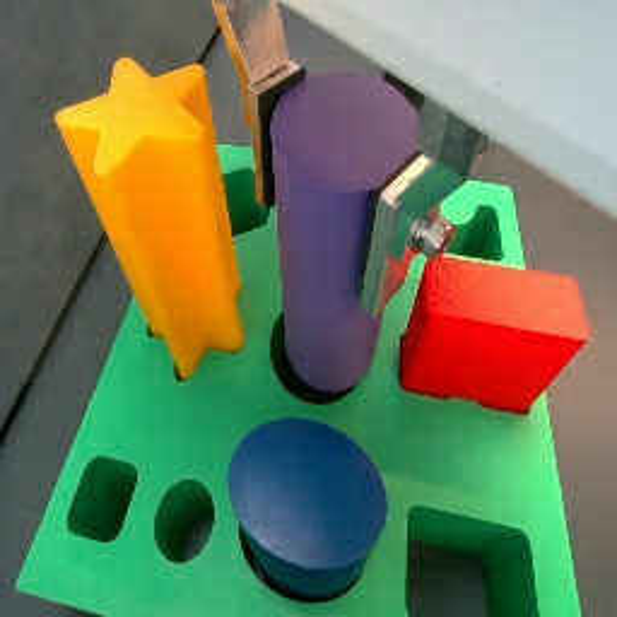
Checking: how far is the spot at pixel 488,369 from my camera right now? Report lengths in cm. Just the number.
16.9
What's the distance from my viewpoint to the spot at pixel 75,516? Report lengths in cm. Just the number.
17.4
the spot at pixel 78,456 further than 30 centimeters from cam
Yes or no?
no
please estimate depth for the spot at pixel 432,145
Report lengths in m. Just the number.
0.097
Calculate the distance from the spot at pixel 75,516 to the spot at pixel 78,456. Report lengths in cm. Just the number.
2.0
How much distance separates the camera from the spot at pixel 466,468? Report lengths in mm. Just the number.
175
